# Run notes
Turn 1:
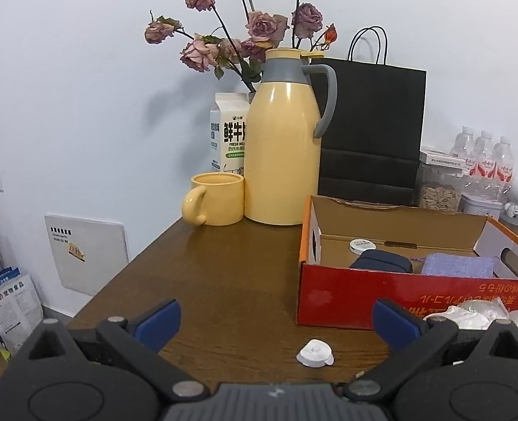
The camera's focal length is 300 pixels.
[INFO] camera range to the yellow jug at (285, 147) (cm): 48.8
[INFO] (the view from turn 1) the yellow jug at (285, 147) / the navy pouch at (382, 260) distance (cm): 24.4
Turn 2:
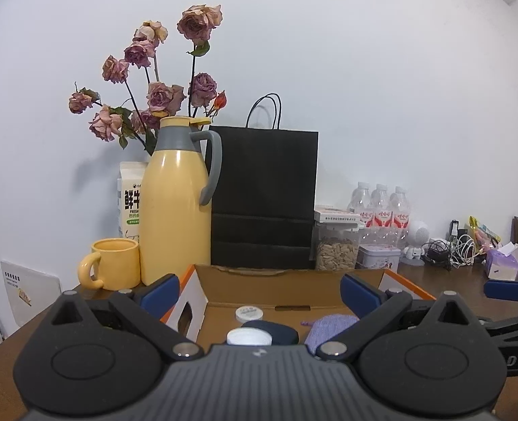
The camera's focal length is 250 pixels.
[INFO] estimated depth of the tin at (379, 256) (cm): 55.6
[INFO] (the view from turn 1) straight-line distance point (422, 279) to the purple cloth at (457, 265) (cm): 12.9
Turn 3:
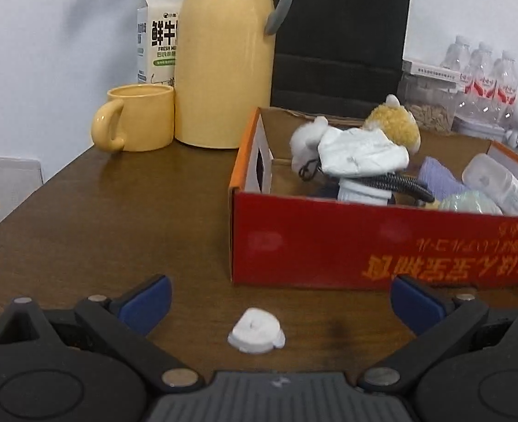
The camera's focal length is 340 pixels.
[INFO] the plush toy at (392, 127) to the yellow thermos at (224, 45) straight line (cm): 22.9
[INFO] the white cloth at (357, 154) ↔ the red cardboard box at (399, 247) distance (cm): 8.4
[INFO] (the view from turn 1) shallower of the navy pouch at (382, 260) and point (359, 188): navy pouch at (382, 260)
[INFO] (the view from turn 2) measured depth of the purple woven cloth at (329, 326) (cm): 27.1
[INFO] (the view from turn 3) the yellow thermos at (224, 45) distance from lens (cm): 39.2
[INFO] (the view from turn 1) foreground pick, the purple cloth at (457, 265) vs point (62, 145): purple cloth at (457, 265)
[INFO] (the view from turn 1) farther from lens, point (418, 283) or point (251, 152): point (251, 152)
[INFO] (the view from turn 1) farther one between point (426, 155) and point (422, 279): point (426, 155)
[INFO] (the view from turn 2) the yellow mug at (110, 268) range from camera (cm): 37.6
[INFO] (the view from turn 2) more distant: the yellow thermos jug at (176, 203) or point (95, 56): point (95, 56)
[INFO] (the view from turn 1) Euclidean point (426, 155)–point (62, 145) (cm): 109.5
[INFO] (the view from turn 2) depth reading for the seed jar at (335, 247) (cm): 55.5
